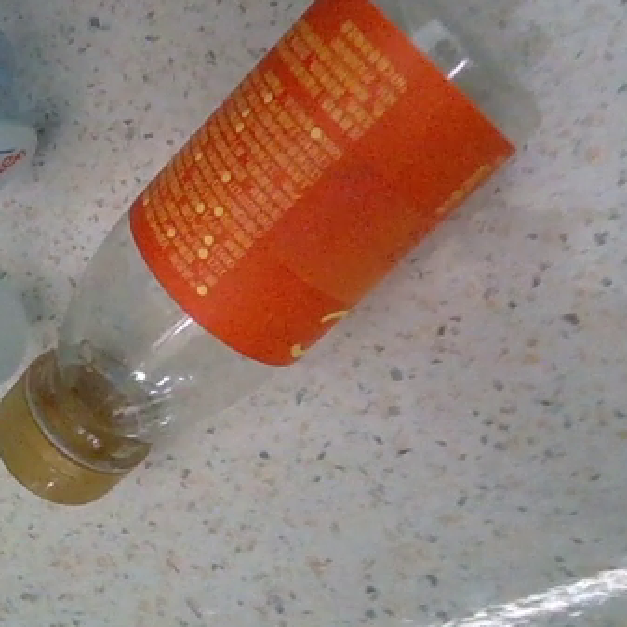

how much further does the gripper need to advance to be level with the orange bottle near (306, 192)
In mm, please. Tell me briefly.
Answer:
The orange bottle near (306, 192) is 68 millimetres ahead.
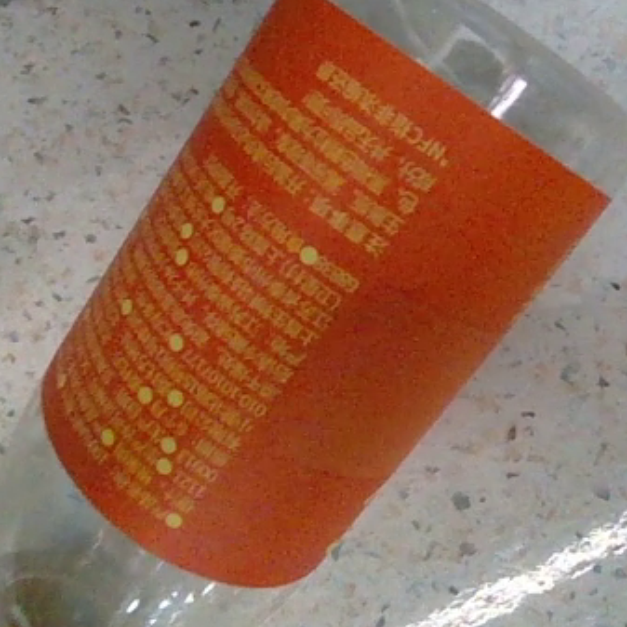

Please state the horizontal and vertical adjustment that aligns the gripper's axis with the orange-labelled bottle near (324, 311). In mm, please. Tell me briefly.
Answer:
Roughly 2 millimetres left and 21 millimetres up.
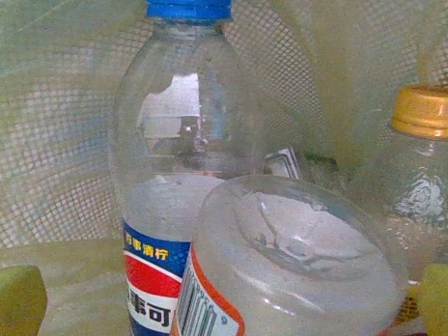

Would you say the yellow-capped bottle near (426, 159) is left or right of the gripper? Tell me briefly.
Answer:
Right, that's it.
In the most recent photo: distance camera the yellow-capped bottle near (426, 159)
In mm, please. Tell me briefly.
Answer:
The yellow-capped bottle near (426, 159) sits about 163 millimetres away.
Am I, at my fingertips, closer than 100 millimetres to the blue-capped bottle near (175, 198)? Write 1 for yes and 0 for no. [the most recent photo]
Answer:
1
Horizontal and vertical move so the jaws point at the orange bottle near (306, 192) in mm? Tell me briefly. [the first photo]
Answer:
I'd say 6 millimetres left and 9 millimetres up.
